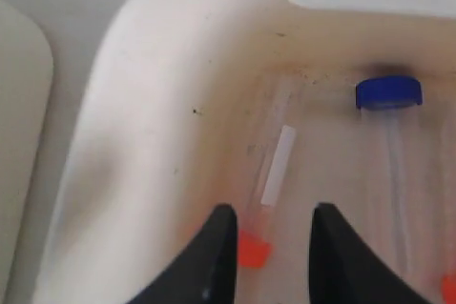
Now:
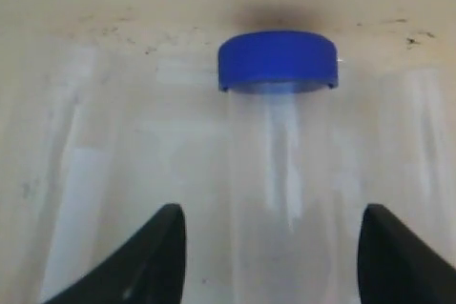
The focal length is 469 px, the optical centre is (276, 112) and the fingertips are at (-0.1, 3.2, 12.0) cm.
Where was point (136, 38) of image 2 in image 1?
[309, 75]
